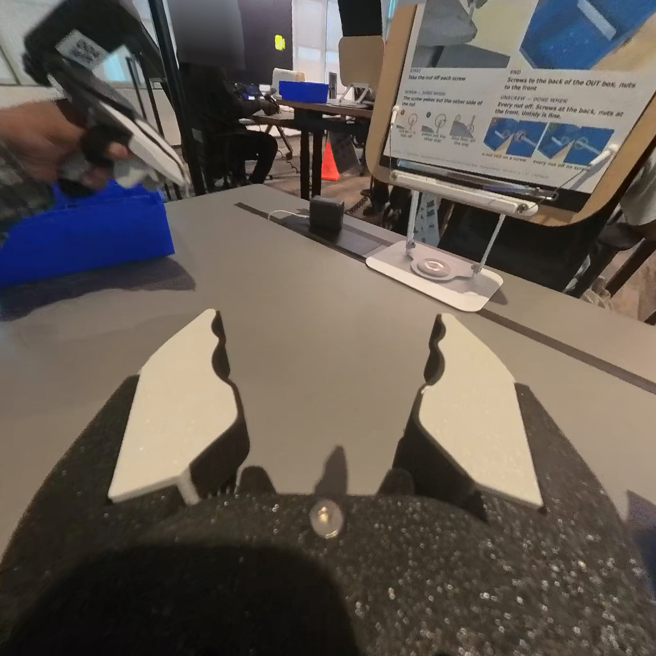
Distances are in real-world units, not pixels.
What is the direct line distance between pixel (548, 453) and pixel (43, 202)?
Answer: 19.3in
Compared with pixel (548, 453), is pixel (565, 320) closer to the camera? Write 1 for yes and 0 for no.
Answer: 0
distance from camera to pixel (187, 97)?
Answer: 73.9in
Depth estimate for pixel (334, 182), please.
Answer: 143.9in
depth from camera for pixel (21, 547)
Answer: 1.9in
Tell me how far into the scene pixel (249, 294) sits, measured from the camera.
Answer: 17.5in
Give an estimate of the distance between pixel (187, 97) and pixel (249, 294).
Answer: 88.5in
